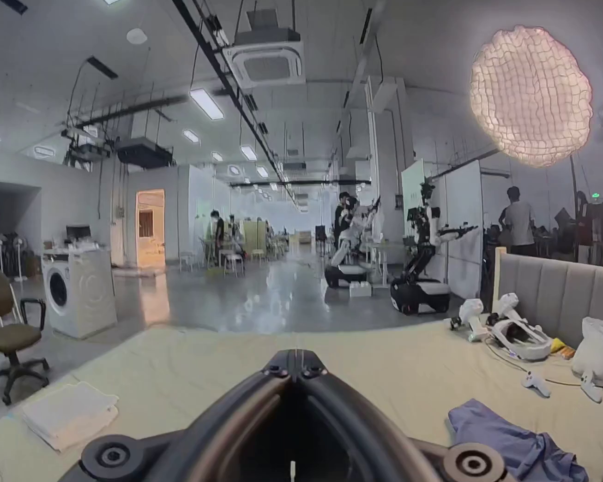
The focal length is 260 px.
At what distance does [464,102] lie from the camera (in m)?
6.37

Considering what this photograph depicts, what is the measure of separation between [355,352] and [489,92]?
163.9 centimetres

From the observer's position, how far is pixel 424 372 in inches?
30.18

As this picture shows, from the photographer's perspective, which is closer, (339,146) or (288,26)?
(288,26)

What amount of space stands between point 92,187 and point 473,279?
9.23m

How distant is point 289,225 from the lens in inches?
310.63

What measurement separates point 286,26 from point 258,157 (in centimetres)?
425.4

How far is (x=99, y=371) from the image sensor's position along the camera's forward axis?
0.69 m

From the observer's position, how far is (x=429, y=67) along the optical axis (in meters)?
5.23

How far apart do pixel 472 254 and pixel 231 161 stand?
7.23 metres

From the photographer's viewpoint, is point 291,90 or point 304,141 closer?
point 291,90

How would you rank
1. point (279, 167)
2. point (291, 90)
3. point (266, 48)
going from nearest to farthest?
point (266, 48)
point (291, 90)
point (279, 167)

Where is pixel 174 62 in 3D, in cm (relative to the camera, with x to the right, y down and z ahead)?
(-295.4, -416.6, 471.1)

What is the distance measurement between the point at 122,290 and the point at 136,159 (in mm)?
4037

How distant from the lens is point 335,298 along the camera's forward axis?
12.008 feet

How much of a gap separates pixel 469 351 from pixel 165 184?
7.88m

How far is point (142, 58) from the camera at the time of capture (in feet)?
14.06

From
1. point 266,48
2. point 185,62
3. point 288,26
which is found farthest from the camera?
point 185,62

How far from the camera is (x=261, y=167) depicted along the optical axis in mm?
7926

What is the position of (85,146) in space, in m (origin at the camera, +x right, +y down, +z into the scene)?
(-5.742, -2.534, 5.094)

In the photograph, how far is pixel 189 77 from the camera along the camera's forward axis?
5.35 meters

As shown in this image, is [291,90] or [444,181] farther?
[291,90]

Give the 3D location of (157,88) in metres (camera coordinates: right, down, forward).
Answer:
(-3.860, -4.101, 5.560)
